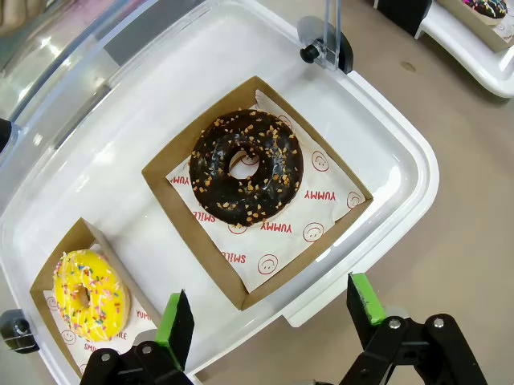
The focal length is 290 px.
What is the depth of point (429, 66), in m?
0.246
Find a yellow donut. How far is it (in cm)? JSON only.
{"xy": [91, 294], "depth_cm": 22.4}
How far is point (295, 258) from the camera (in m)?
0.223
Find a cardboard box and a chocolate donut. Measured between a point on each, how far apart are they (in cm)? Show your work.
Cardboard box: at (177, 150), depth ≈ 24.7 cm
Chocolate donut: at (243, 202), depth ≈ 21.4 cm
Difference in the image plane ≈ 7.5 cm
Depth difference = 24.7 - 21.4 = 3.3 cm
Straight-line distance = √(difference in the image plane² + depth difference²) = √(7.5² + 3.3²) = 8.2 cm
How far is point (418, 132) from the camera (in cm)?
21.2
